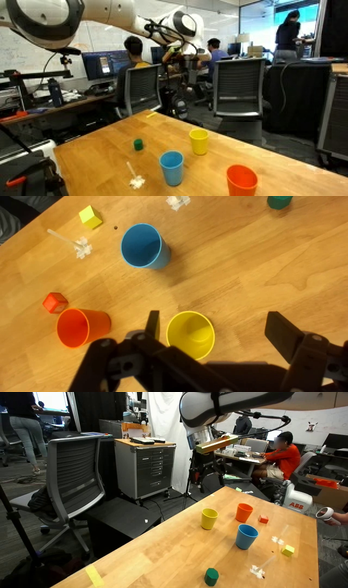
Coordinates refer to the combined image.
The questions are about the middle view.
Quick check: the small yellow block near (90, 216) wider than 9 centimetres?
Nope.
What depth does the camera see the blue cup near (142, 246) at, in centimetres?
~40 centimetres.
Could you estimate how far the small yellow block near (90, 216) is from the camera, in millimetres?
~439 millimetres.
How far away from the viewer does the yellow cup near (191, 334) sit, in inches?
~16 inches.
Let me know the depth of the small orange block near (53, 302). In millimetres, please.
~462 millimetres.
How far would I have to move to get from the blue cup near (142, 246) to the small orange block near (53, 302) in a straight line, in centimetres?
~25 centimetres.
